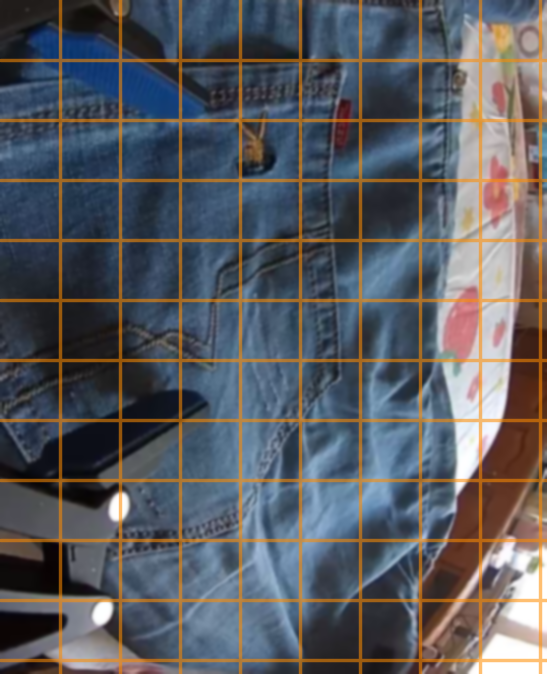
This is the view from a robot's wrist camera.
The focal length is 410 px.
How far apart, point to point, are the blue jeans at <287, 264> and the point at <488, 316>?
~11 inches
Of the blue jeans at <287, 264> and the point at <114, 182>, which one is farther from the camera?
the blue jeans at <287, 264>
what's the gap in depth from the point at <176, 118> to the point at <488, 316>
~10 inches
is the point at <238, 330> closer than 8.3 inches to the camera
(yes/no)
yes
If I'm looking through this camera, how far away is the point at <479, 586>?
~46 inches
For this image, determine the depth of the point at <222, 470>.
~6 inches
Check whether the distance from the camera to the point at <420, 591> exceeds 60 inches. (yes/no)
no
